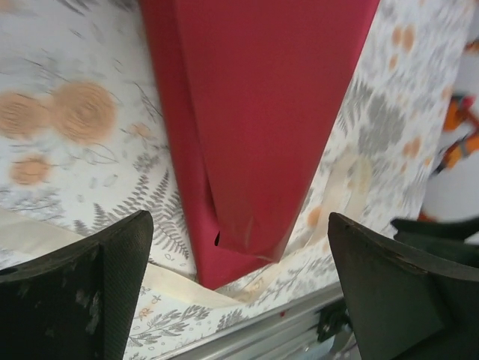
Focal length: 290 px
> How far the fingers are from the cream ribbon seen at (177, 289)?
201 mm
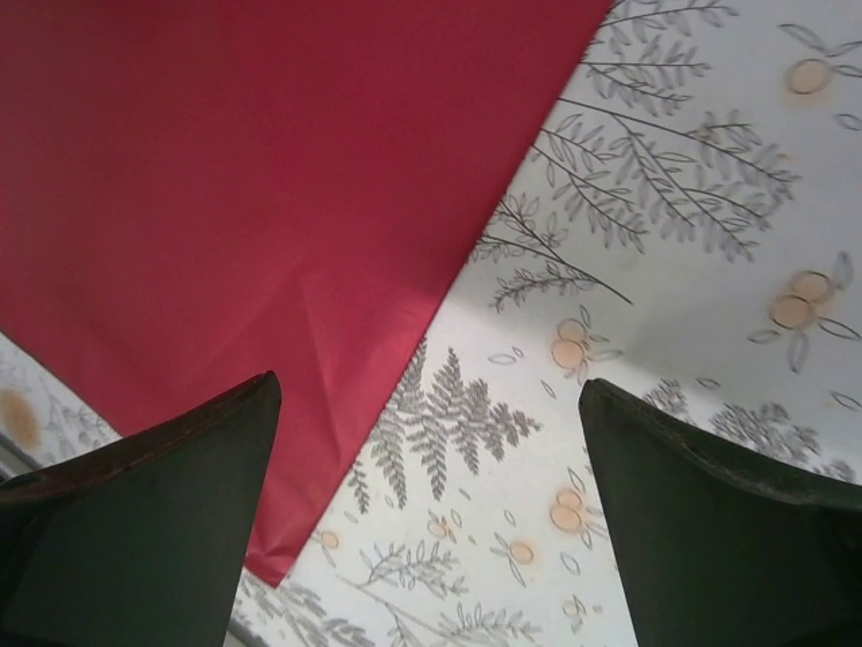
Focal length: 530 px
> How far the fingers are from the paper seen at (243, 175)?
120 mm
